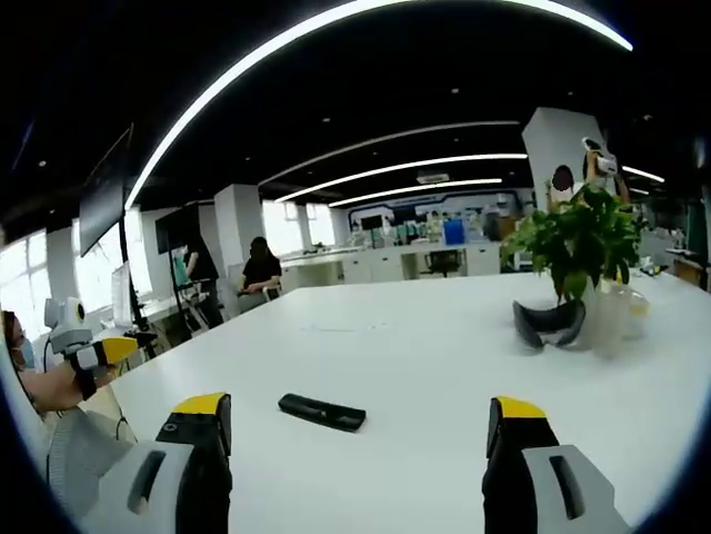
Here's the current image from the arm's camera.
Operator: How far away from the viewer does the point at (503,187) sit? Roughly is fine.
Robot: 408 centimetres
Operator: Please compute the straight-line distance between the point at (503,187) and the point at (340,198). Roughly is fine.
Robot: 376 centimetres
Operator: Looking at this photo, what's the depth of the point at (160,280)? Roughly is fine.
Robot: 283 centimetres
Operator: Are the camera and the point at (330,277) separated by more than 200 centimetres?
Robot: yes
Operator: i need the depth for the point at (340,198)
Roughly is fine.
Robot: 518 centimetres
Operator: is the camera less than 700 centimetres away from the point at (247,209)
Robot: yes
